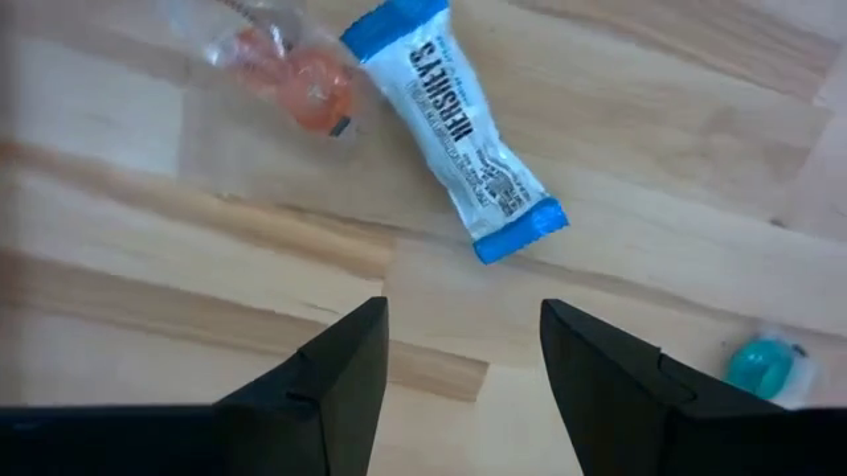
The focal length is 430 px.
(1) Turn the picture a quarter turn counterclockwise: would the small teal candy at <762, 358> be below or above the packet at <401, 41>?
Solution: Above.
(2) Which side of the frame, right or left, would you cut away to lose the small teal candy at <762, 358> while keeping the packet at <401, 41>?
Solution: Right.
